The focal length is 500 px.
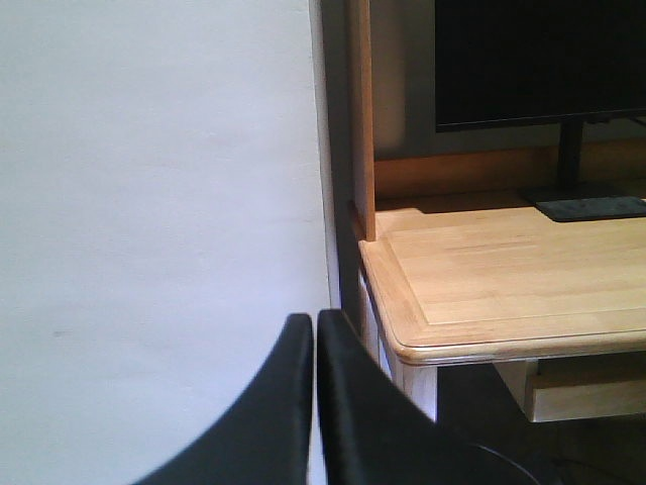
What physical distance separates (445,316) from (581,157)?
0.618m

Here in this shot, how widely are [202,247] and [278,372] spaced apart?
734 mm

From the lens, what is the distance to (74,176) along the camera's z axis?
76.0 cm

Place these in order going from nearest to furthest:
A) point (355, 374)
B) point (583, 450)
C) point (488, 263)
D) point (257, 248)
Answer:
point (355, 374), point (488, 263), point (257, 248), point (583, 450)

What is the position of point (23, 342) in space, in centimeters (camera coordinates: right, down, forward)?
(-48.9, 20.6, 85.4)

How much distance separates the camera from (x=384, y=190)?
3.286 feet

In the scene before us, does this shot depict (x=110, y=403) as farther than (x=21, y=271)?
Yes

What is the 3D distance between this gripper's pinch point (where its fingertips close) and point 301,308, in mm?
730

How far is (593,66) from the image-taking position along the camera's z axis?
793mm

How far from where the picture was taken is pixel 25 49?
696mm

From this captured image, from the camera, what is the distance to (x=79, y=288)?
823mm

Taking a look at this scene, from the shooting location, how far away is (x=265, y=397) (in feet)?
0.264

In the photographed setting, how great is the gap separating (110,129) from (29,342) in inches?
15.82

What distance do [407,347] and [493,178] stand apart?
1.915ft

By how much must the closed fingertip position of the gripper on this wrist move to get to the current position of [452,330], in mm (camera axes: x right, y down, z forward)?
(149, 88, 417)

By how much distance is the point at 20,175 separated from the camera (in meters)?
0.758

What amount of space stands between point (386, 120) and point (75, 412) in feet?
2.600

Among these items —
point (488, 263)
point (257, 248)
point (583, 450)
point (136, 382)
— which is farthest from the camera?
point (583, 450)

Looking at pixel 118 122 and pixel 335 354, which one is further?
pixel 118 122

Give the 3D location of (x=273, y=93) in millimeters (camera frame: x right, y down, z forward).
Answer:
(-57, -183, 724)

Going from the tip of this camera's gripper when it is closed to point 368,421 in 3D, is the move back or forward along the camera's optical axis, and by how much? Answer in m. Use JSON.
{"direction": "back", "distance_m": 0.048}

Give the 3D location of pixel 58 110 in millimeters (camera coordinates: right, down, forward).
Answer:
(-367, -158, 727)

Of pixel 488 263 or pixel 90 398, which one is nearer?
pixel 488 263

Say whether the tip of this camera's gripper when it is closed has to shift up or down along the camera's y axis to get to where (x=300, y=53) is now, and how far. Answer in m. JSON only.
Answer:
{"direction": "up", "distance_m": 0.265}

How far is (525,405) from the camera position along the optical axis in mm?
562

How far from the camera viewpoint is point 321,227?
791mm

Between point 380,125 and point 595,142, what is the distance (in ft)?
1.374
